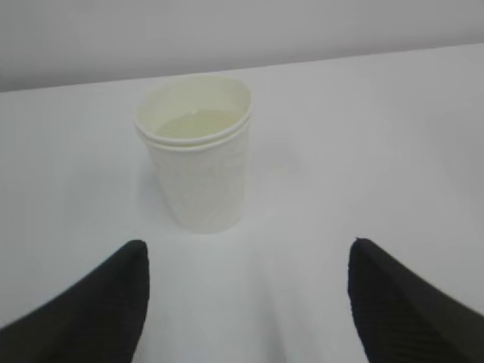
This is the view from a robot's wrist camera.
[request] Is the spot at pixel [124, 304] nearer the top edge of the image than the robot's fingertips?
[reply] No.
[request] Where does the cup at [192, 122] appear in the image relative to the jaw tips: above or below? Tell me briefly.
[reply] In the image, the cup at [192, 122] is above the jaw tips.
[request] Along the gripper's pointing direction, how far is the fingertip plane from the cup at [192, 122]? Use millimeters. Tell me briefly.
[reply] 140 millimeters forward.
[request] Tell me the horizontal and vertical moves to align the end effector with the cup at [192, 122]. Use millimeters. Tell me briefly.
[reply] Move 36 millimeters left and 13 millimeters up.
